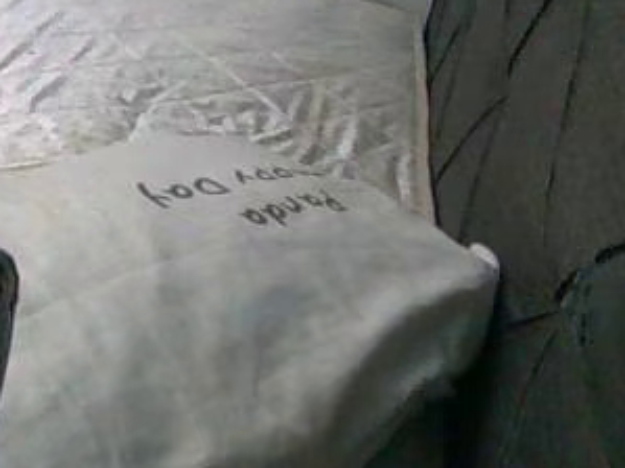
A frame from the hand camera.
Input: In terms of distance to the camera, which is greater: the surface at 176,189 or the pillow at 187,312?
Output: I think the surface at 176,189.
Input: Measured from the camera, is the surface at 210,293 farther than the surface at 132,44? (Y/N)
Output: N.
Input: From the camera's point of view, is the surface at 230,109 more than 27 inches away? (Y/N)
Output: Y.
Input: depth from camera for the surface at 274,55
(in inches)
Output: Looks like 44.0 inches.
Input: the depth at the surface at 320,358? (in inches)
Output: It's roughly 17.4 inches from the lens.
Input: depth of the surface at 38,44
(in inches)
Output: 39.5 inches.
